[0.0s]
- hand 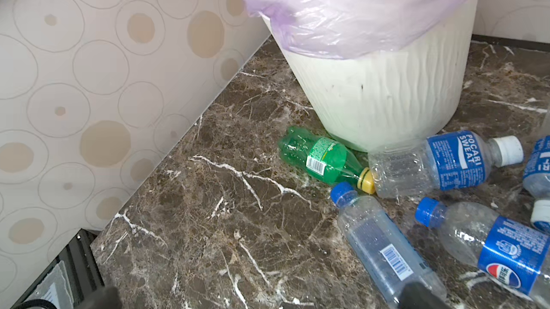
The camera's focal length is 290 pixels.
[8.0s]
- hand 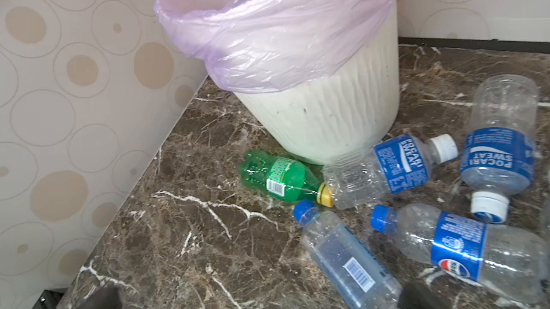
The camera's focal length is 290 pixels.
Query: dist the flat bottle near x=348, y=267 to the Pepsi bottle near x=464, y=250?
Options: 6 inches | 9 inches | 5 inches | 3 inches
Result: 5 inches
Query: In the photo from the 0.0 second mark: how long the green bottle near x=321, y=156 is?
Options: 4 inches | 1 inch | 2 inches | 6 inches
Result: 6 inches
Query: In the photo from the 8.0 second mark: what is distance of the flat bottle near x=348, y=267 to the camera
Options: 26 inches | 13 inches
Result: 13 inches
